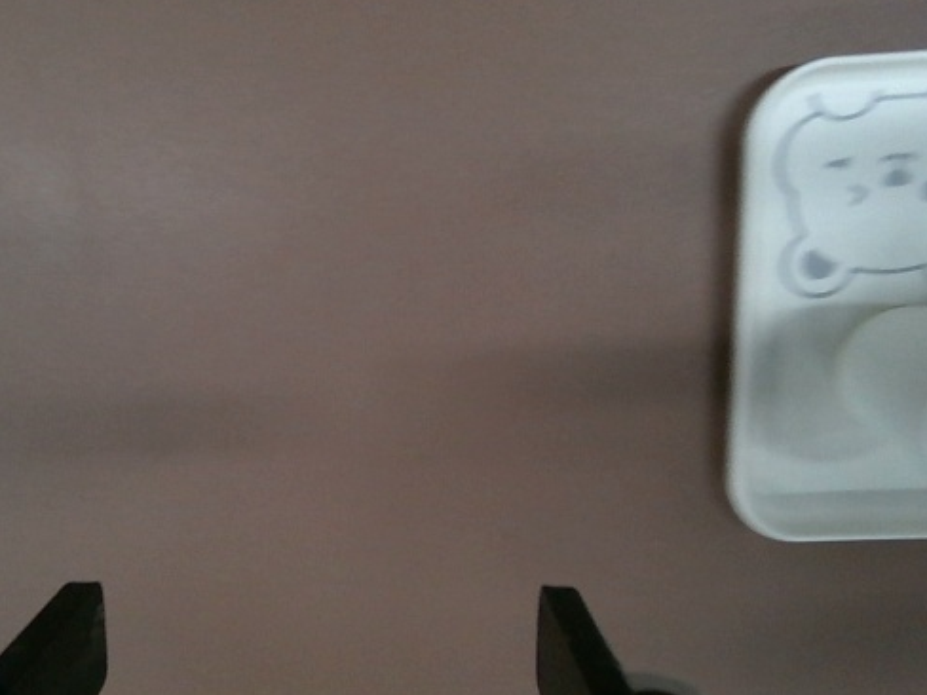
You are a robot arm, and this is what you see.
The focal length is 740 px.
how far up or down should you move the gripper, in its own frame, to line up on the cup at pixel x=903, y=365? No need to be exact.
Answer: up: 0.04 metres
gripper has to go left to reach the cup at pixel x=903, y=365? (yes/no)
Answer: no
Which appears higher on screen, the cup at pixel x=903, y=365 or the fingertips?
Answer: the cup at pixel x=903, y=365
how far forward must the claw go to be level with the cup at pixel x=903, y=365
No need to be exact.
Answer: 0.14 metres
